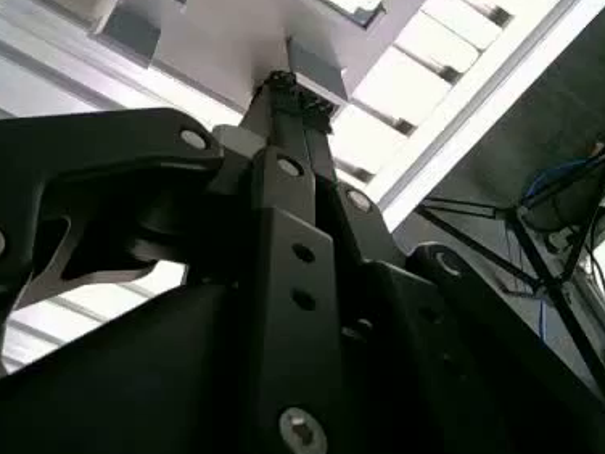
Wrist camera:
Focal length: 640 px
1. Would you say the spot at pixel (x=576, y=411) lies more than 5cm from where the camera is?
yes
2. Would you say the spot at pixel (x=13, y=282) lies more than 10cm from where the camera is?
no
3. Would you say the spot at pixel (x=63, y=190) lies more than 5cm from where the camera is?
yes
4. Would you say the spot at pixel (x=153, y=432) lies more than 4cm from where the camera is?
yes
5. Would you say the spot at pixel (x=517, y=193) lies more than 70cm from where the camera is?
yes
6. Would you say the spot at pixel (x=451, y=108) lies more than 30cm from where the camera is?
yes
